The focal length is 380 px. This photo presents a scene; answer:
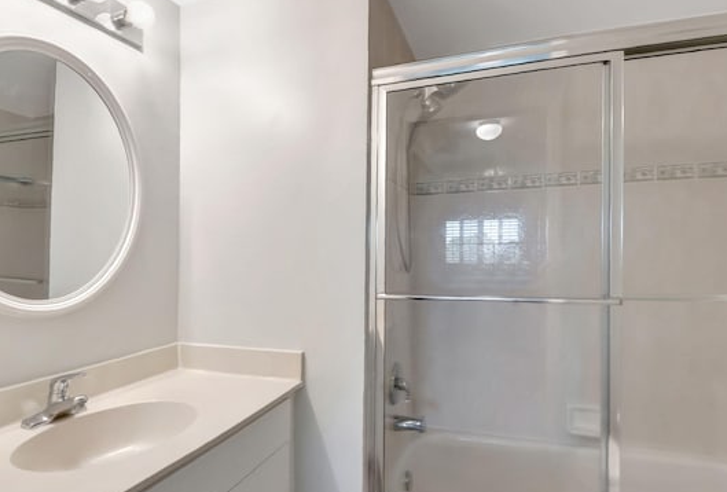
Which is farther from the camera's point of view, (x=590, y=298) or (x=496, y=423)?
(x=496, y=423)

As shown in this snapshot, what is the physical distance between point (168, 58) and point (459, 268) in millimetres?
1549

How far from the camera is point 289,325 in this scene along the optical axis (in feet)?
4.78

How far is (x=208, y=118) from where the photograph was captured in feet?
5.19

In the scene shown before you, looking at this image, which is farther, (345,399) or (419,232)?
(419,232)

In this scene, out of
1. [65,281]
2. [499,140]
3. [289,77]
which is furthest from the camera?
[499,140]

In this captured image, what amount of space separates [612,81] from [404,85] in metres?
0.71

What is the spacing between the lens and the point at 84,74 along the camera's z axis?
1256 millimetres

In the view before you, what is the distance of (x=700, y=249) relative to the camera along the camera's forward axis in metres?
1.76

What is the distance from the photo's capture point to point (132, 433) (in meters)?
1.22

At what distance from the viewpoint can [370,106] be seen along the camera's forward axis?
1399 mm

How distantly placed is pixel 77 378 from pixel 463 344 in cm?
160

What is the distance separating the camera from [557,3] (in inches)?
63.4

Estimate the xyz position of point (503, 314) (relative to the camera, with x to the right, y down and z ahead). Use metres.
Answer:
(0.71, 0.34, 1.88)

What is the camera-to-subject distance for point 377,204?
4.70ft

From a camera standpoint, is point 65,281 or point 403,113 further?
point 403,113

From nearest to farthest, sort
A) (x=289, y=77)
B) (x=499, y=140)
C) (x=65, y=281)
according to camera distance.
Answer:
1. (x=65, y=281)
2. (x=289, y=77)
3. (x=499, y=140)

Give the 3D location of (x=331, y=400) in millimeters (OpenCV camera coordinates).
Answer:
(-116, 572, 1408)

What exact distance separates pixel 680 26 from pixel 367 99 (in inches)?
40.0

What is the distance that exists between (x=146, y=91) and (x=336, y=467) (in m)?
1.60

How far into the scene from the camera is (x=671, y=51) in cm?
121

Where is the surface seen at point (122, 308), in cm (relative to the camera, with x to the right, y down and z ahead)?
(-87, 23, 139)

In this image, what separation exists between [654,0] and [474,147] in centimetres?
96
